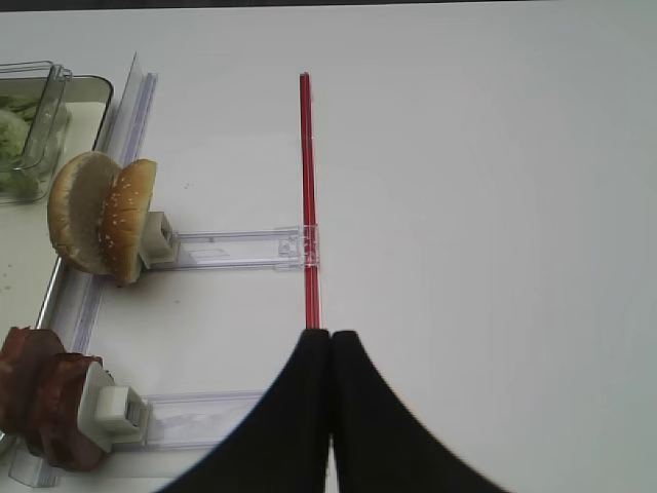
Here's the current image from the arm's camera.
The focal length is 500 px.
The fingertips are 22.4 cm off the tabletop.
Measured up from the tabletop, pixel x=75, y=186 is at 8.6 cm.
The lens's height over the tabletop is 34.0 cm.
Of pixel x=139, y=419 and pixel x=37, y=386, pixel x=37, y=386 is higher.
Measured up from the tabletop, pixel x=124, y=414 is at 4.2 cm.
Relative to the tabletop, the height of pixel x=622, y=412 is 0.0 cm.
